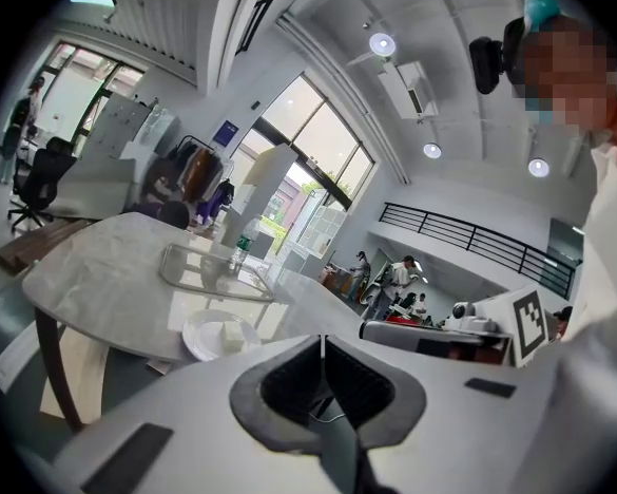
### Depth-wise, the plate at [215, 334] or the spot at pixel [208, 228]: which comes first?
the plate at [215, 334]

### I'd like the distance from the camera to the spot at pixel [358, 122]. I need it in metres.
3.46 metres

### What's the distance to the spot at pixel [281, 120] from the camera position? I need it in metres.
2.90 metres

### distance from the spot at pixel [208, 228] to the spot at pixel [373, 331]? I need it in metres.
2.94 metres

